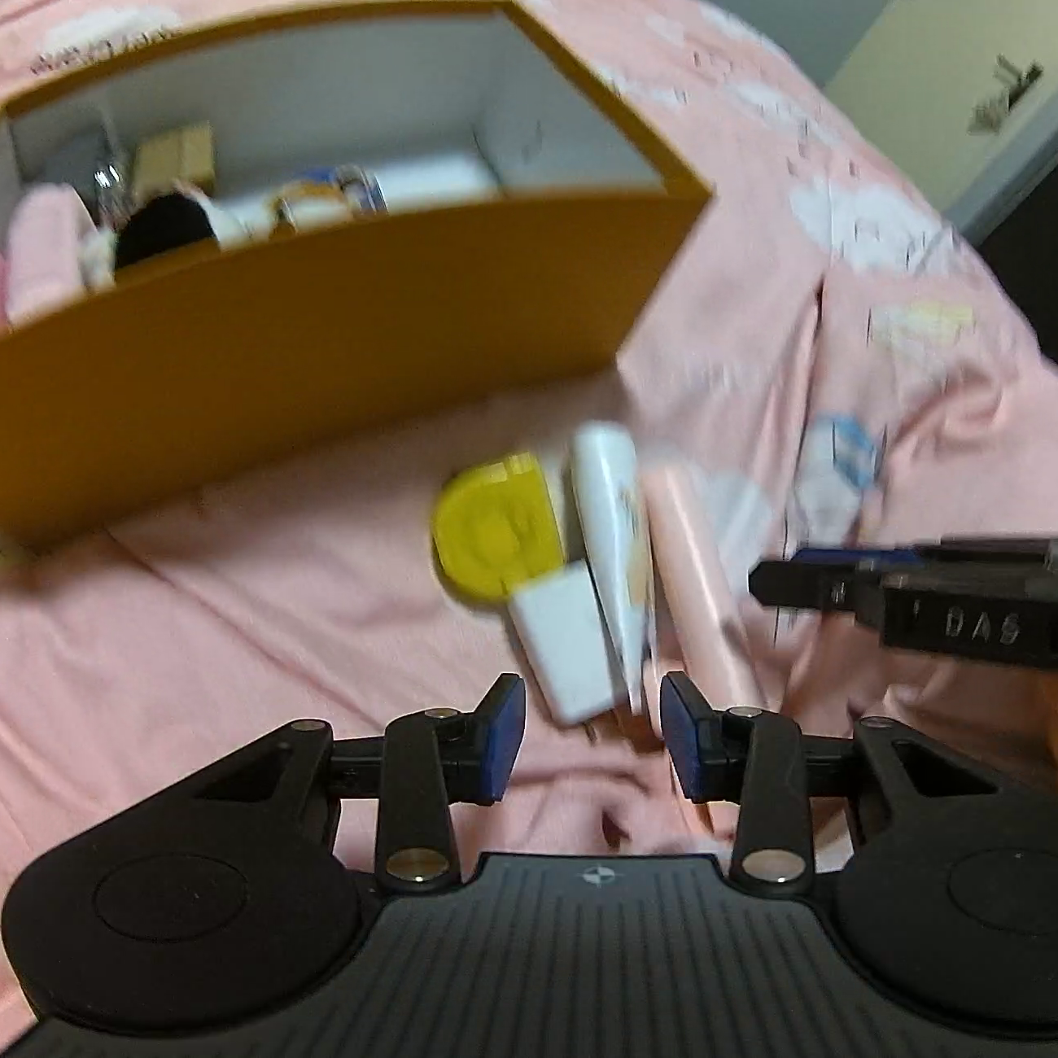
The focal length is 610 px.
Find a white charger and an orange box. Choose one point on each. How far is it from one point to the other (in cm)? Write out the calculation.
White charger: at (565, 646), depth ≈ 23.4 cm
Orange box: at (285, 366), depth ≈ 18.1 cm
Offset across the image ≈ 13.7 cm
Depth offset = 23.4 - 18.1 = 5.3 cm
Total distance = √(offset across the image² + depth offset²) = √(13.7² + 5.3²) = 14.7 cm
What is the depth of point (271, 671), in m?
0.19
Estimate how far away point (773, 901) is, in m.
0.05
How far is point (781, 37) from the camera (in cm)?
169.4
